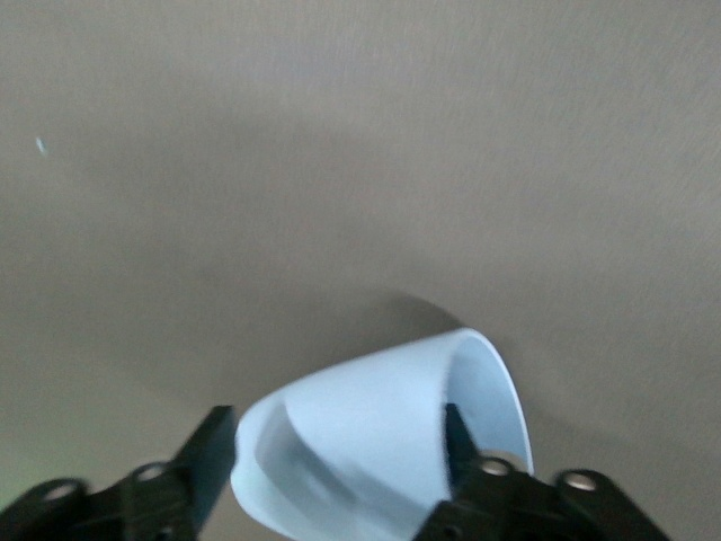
Prompt: How far away from the viewer does the pale-blue cup located at (x=372, y=441) sit in centimetres? Answer in a sentence.
Response: It's roughly 13.1 cm from the lens.

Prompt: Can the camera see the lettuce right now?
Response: no

Prompt: What's the depth to point (x=544, y=253) in centimetres? Answer in a sentence.
Response: The depth is 16.7 cm.

Prompt: Estimate how far from the lens point (x=373, y=232) is. (in centimetres) Tell me briefly.
Response: Roughly 18.3 cm from the viewpoint.

